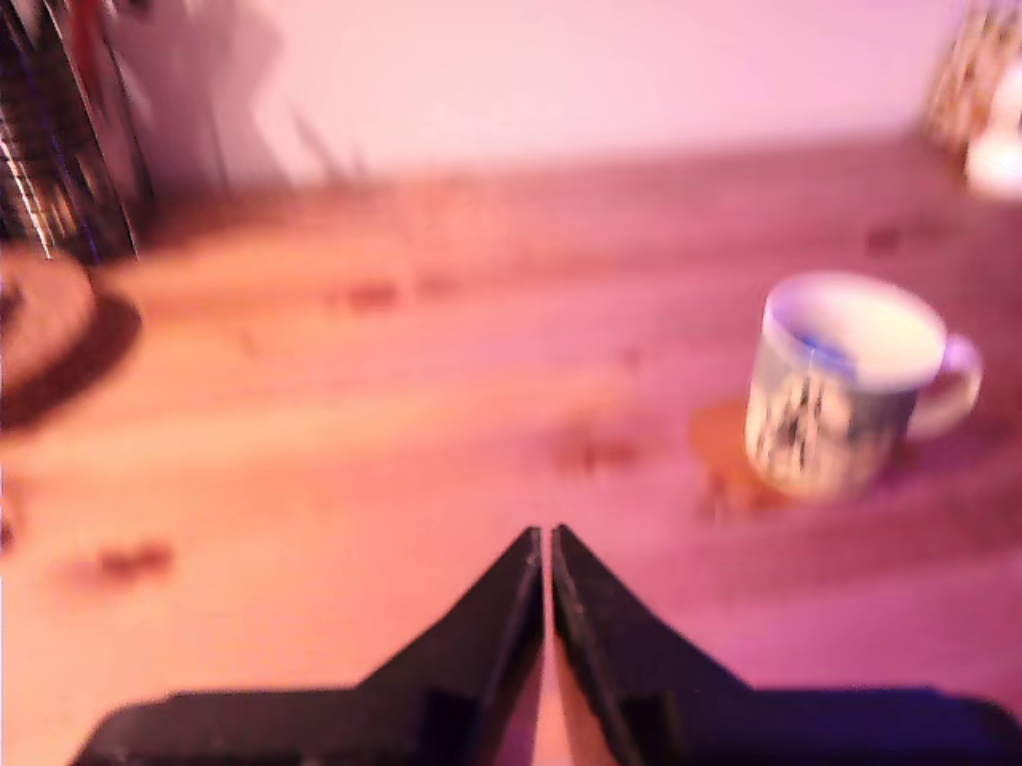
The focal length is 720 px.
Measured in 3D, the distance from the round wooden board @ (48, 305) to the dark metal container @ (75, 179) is ten centimetres.
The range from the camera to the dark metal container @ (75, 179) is fifty-four centimetres.
